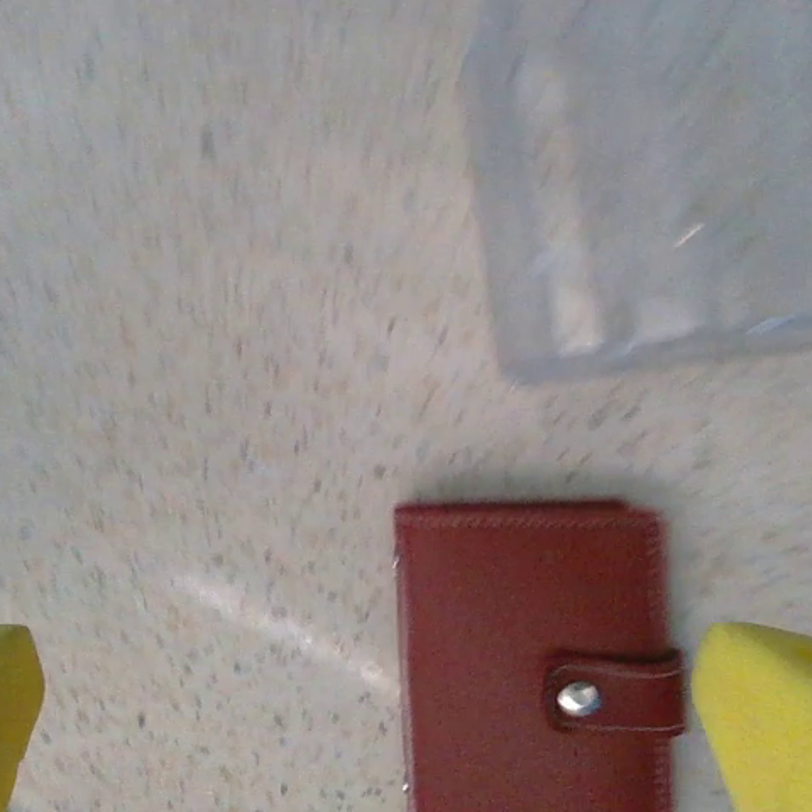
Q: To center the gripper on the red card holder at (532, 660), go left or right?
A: Right for the red card holder at (532, 660).
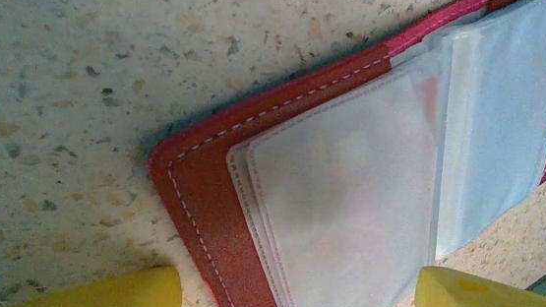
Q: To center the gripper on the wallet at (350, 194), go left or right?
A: Right for the wallet at (350, 194).
